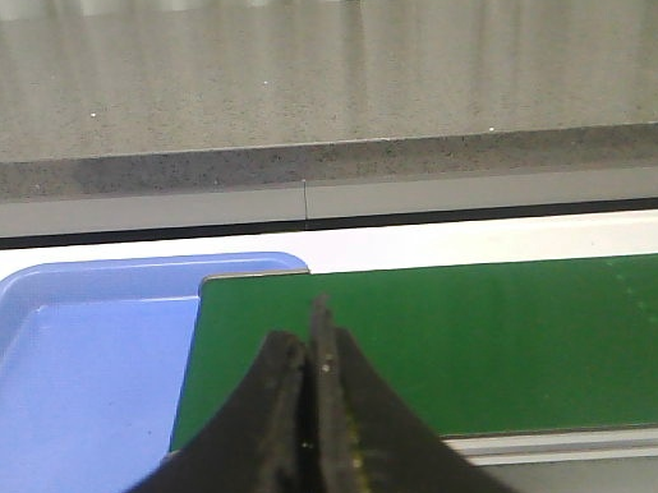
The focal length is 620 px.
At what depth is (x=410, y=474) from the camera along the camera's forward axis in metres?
0.072

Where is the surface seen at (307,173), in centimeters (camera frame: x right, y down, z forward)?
(-2.1, -7.0, 59.5)

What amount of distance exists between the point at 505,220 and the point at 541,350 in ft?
0.904

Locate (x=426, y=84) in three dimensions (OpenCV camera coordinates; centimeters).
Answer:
(11.0, -18.4, 71.2)

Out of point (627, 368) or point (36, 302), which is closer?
point (627, 368)

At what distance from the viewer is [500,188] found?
2.049 feet

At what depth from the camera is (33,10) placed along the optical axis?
1094 millimetres

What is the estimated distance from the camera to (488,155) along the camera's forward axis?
0.597 m

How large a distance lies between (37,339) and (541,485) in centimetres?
38.1

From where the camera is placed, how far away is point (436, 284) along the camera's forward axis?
1.418ft

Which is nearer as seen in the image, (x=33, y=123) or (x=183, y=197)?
(x=183, y=197)

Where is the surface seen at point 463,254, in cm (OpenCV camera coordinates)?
(12.4, 0.7, 58.4)

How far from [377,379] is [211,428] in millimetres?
26

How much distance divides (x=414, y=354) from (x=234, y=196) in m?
0.297

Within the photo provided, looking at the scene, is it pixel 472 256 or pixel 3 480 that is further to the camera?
pixel 472 256

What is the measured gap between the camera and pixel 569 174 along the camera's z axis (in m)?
0.618

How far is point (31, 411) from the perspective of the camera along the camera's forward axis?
43.0 centimetres

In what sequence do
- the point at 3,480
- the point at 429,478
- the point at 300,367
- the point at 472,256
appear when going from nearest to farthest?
the point at 429,478 → the point at 300,367 → the point at 3,480 → the point at 472,256

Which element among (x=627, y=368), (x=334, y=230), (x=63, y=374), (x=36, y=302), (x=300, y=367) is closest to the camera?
(x=300, y=367)

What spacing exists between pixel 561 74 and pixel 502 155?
0.587ft

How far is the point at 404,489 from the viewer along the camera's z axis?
69mm

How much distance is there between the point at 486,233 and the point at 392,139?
5.08 inches

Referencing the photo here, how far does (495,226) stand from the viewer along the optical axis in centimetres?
62.1
